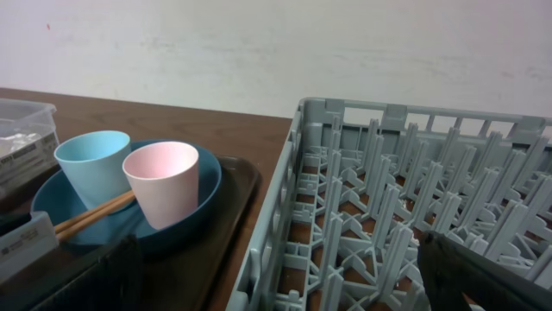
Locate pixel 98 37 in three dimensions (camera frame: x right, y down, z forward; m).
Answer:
(-0.403, -0.269, 0.640)

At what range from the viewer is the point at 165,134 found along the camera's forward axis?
54.5 cm

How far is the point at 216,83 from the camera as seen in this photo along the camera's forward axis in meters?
0.629

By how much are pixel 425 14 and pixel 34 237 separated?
59.4 cm

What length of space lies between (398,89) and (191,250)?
476 mm

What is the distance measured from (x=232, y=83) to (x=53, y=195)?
399 millimetres

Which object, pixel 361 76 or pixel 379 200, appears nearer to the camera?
pixel 379 200

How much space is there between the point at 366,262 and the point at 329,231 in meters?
0.090

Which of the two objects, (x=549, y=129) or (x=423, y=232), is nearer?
(x=423, y=232)

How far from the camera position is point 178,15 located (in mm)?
578

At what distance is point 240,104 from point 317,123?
0.777 feet

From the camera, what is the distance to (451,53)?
50.1 centimetres

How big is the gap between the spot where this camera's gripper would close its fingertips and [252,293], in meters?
0.105

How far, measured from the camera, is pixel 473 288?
0.229 ft

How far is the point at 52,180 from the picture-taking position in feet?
1.057

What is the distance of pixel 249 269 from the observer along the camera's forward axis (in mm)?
183

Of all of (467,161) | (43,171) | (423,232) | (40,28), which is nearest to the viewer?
(423,232)

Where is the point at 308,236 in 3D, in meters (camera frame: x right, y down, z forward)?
(0.040, 0.095, 0.325)

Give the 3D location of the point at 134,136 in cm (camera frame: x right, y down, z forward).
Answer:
(-26.8, -3.5, 53.9)

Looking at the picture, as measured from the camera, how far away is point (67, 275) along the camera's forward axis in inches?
2.59

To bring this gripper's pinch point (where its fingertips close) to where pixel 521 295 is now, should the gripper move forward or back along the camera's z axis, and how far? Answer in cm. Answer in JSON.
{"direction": "back", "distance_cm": 3.8}

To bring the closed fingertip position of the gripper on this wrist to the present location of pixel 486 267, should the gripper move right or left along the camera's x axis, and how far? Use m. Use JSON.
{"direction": "right", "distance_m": 0.052}

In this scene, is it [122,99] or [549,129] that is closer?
[549,129]

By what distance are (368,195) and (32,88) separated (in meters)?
0.903

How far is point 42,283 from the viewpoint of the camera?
62 mm

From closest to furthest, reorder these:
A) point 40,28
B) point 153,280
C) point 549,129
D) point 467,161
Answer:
point 153,280, point 467,161, point 549,129, point 40,28

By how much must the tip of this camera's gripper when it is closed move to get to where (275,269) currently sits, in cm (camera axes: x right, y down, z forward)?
(0.2, 6.9, 15.5)
